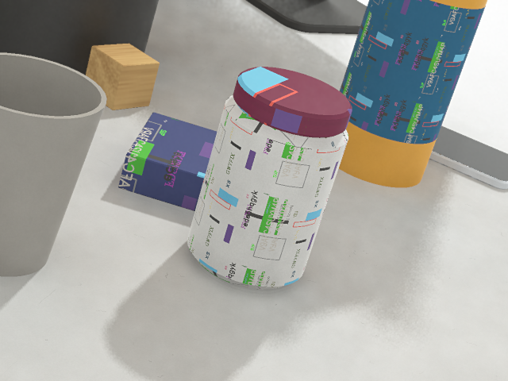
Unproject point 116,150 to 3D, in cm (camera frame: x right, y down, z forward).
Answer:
(-10.2, -3.0, 83.6)

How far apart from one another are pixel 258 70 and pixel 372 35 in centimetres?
20.4

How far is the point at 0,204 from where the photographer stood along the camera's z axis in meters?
0.617

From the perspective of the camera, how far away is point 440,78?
0.877 m

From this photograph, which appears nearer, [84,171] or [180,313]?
[180,313]

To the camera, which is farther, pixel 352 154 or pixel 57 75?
pixel 352 154

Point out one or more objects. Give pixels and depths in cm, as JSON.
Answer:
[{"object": "box", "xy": [168, 161], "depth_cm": 77.7}, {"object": "cube", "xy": [123, 75], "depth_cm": 88.9}]

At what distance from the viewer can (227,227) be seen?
0.689m

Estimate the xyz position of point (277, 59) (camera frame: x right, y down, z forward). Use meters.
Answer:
(0.023, -0.131, 1.127)

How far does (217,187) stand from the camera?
2.261 feet

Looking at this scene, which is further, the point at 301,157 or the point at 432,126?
the point at 432,126

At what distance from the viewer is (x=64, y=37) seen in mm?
917

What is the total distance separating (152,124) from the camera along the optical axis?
2.713ft

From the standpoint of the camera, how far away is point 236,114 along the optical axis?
67.4 centimetres

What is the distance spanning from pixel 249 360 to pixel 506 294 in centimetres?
24.3

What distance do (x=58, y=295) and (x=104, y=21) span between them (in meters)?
0.345

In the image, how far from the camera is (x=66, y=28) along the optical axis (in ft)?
2.997

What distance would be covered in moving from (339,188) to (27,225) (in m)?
0.320
